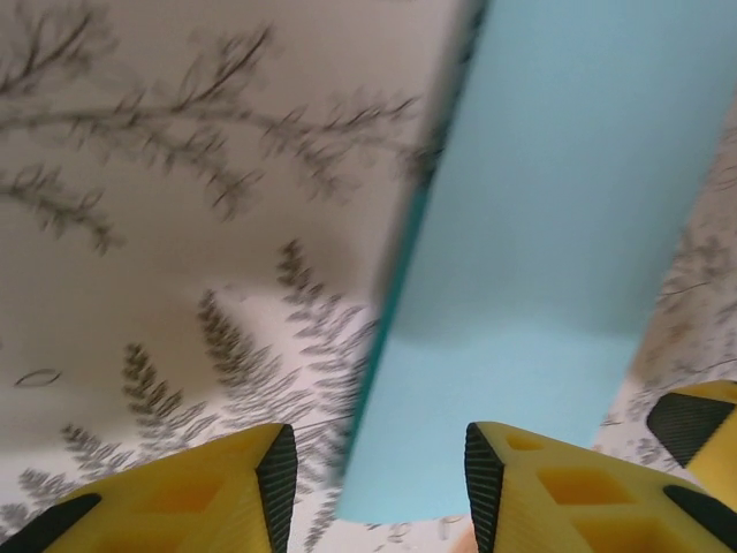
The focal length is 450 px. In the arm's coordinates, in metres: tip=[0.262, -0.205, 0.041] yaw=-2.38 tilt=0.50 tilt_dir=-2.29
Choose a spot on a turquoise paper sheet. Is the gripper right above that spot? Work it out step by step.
Turquoise paper sheet: at (594, 104)
Spot straight below the gripper: (330, 375)
Error right in the picture: about 0.079 m
Error up in the picture: about 0.063 m
Picture right, in the arm's axes = (cos(yaw), sin(yaw)) = (cos(-2.38), sin(-2.38)) = (-0.724, -0.690)
Picture up, in the arm's axes = (-sin(yaw), cos(yaw)) = (0.690, -0.724)
Move = error right * picture right + error up * picture up = 0.079 * (-0.724, -0.690) + 0.063 * (0.690, -0.724) = (-0.014, -0.100) m
Target = tip + move = (0.262, -0.205) + (-0.014, -0.100) = (0.248, -0.305) m
Distance to move = sqrt((-0.014)^2 + (-0.100)^2) = 0.101 m
Lined up (within 0.02 m)? 0.101 >= 0.02, so no
